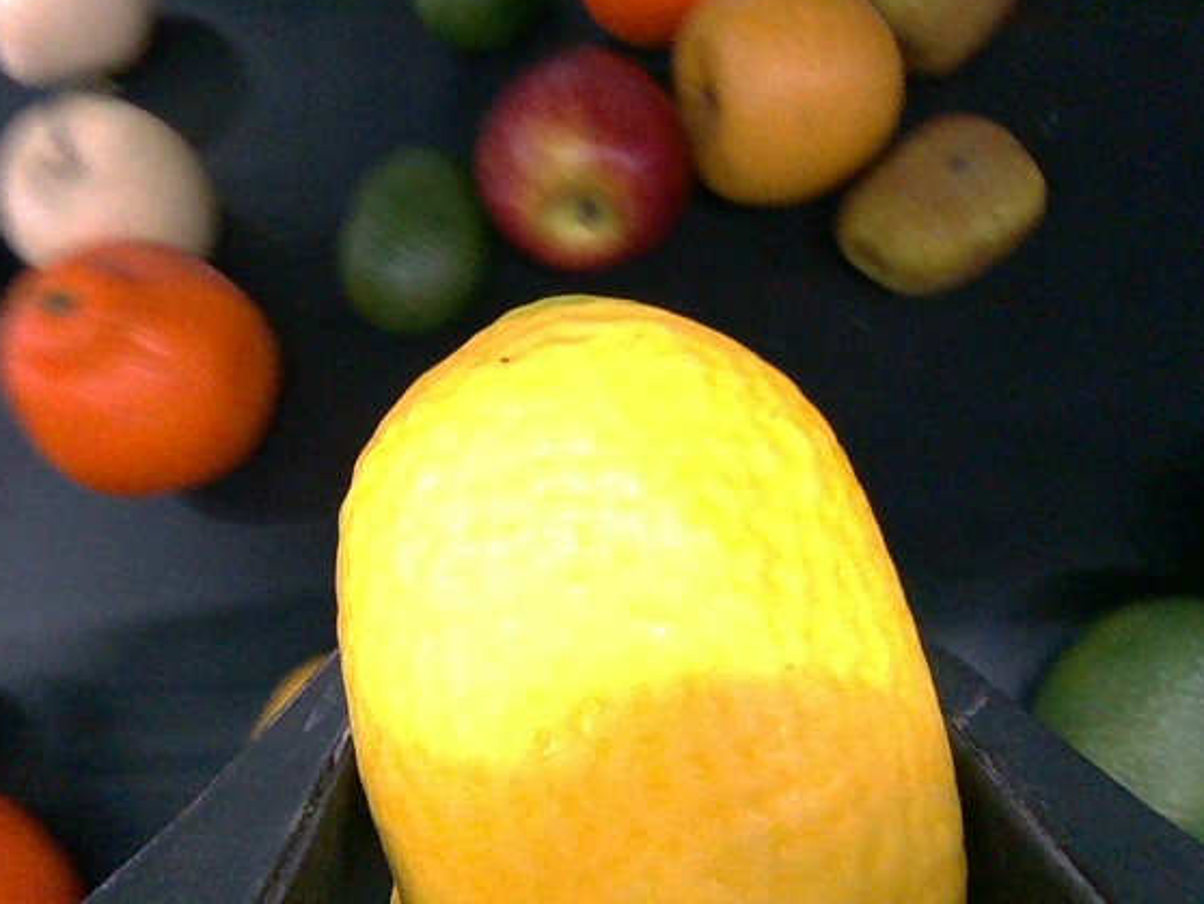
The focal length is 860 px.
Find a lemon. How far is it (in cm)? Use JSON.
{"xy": [644, 710], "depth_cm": 6.3}
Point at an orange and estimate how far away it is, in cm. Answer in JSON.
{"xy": [137, 367], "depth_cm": 28.4}
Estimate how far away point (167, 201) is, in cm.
34.3
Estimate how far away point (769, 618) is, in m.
0.07
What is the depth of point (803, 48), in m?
0.28
